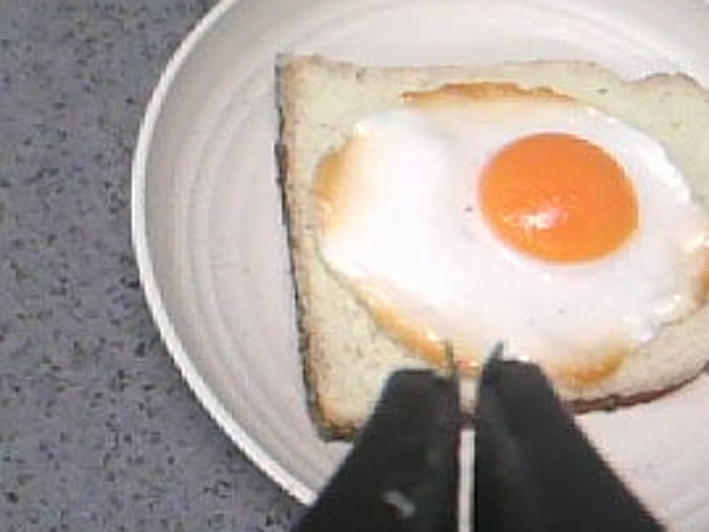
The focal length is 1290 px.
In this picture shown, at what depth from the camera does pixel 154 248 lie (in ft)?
1.02

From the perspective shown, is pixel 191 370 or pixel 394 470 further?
pixel 191 370

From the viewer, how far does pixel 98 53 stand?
367mm

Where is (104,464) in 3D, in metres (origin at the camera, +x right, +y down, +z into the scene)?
(-0.057, 0.045, 0.309)

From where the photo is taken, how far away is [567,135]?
0.34m

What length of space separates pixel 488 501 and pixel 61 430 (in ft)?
0.72

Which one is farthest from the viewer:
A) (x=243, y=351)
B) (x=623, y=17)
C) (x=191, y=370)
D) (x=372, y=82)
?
(x=623, y=17)

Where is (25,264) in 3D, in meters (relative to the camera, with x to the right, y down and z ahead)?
(-0.081, -0.001, 0.332)

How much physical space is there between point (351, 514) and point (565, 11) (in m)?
0.31

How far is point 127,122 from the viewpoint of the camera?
35.7 cm

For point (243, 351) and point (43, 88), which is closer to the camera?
point (243, 351)

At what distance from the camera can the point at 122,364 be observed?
1.058ft

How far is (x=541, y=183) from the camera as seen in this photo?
33.0cm

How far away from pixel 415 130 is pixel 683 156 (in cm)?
7.7

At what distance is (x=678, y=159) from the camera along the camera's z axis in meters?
0.35

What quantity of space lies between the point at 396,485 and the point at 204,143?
0.26 m

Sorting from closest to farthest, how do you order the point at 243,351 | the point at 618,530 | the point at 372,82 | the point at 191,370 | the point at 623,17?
the point at 618,530, the point at 191,370, the point at 243,351, the point at 372,82, the point at 623,17

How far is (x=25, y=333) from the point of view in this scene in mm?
323

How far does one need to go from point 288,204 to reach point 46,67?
3.31 inches

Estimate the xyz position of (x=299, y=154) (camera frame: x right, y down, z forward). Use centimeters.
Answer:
(-1.4, -2.9, 33.6)

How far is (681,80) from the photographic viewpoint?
0.36 m

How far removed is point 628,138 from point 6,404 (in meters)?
0.17

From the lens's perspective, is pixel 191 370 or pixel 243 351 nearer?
pixel 191 370
